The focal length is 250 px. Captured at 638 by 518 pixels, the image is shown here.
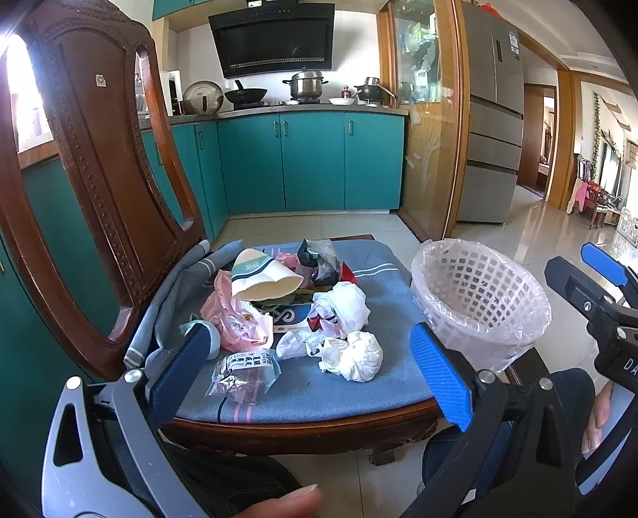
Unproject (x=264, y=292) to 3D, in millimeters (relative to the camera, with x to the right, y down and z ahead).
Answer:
(-55, 46, 304)

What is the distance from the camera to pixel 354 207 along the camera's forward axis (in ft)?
5.71

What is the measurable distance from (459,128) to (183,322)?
1247mm

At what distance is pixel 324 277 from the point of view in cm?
34.8

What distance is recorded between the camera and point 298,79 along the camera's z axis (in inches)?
55.54

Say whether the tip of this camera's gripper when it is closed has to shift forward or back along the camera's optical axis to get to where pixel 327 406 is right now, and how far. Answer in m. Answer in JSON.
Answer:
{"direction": "forward", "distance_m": 0.098}

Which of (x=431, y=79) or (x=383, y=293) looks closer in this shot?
(x=383, y=293)

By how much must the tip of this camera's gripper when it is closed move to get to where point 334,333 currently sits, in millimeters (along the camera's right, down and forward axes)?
(30, 54, 139)

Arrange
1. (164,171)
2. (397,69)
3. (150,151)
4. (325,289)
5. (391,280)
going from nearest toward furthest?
1. (325,289)
2. (391,280)
3. (150,151)
4. (164,171)
5. (397,69)

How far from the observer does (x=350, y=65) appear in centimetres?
156.8

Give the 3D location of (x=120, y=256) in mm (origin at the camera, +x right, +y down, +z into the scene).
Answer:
(-237, 0, 241)

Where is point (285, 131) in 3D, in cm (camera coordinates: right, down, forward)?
(-15.0, -80.5, 143.0)

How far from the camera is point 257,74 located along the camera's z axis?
156.0 centimetres

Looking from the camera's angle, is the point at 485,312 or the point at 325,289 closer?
the point at 325,289

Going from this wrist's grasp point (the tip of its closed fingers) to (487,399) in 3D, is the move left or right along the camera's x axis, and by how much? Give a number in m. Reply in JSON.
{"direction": "right", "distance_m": 0.055}

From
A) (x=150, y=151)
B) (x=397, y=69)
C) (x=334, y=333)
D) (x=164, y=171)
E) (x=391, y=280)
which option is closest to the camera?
(x=334, y=333)

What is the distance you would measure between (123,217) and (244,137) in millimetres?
1392

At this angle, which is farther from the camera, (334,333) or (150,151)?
(150,151)

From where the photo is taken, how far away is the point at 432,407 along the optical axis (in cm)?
21.7

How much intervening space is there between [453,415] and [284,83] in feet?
6.90

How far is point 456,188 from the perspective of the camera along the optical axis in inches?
39.92

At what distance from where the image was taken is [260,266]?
34.1 cm

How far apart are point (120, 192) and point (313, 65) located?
196.1cm

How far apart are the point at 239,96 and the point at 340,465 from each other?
198.9cm

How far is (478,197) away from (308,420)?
191.2cm

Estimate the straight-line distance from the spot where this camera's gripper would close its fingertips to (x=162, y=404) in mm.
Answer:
87

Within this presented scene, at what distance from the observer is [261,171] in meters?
1.56
